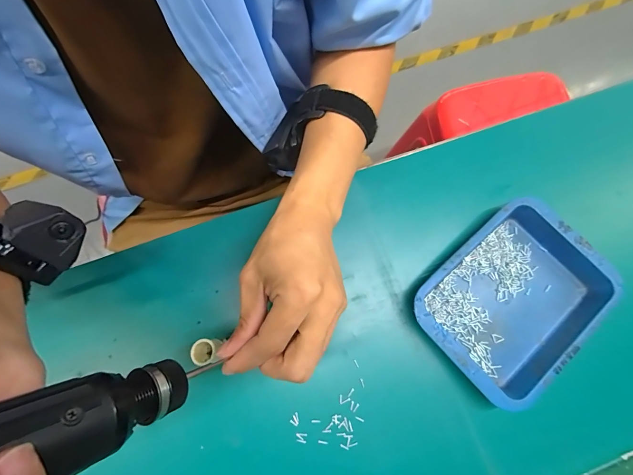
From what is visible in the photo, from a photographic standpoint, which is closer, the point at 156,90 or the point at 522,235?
the point at 156,90

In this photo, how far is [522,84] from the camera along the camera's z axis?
63.5cm

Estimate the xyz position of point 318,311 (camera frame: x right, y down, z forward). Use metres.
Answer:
(0.001, 0.046, 0.196)

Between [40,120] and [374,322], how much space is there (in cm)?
31.3

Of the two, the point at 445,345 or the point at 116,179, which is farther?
the point at 116,179

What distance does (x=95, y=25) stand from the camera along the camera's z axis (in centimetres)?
20.1

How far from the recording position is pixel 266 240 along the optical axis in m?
0.214

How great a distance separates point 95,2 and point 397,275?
0.935ft

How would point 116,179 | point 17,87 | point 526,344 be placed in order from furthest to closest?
1. point 116,179
2. point 526,344
3. point 17,87

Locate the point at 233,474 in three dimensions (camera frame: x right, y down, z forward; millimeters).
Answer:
(-67, 190, 252)

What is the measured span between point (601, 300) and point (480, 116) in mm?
474

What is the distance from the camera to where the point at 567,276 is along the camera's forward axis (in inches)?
11.30

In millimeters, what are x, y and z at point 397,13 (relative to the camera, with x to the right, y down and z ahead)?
(61, -168, 243)

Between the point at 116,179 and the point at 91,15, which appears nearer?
the point at 91,15

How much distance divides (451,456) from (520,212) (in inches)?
8.61

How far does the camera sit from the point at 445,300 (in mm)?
280

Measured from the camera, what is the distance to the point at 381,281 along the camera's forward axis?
289 mm

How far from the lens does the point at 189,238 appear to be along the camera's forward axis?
1.029ft

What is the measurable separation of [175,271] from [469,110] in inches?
24.33

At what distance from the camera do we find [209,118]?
1.019ft

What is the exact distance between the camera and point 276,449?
25.6 centimetres

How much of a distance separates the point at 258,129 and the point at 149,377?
0.731 feet

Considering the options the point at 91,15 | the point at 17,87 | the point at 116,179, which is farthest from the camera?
the point at 116,179
